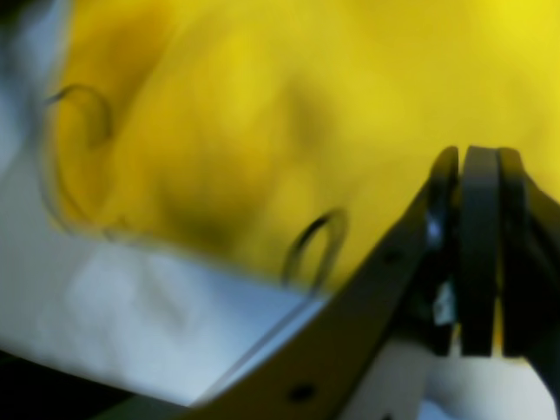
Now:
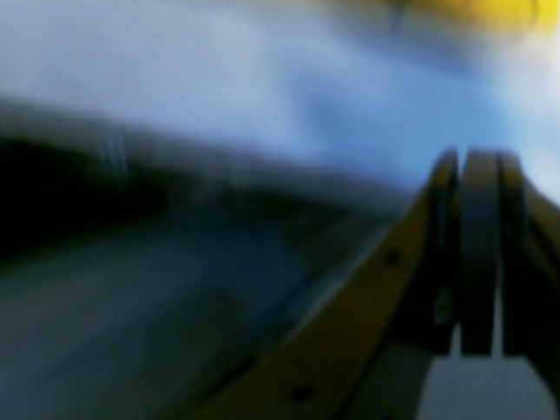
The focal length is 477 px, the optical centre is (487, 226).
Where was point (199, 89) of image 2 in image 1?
hidden
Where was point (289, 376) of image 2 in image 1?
on the gripper
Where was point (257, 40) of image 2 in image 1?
hidden
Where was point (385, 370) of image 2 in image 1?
on the gripper
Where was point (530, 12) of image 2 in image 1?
out of view
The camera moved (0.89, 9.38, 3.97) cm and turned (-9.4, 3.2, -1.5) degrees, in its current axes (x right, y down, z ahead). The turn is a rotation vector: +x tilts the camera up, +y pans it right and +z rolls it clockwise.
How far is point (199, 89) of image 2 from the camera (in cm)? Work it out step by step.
Same point in image 1: hidden, so can't triangulate
Depth ≈ 18.7 cm
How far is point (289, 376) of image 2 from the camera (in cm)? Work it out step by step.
Same point in image 1: it moves with the camera, so can't triangulate
Depth ≈ 6.0 cm
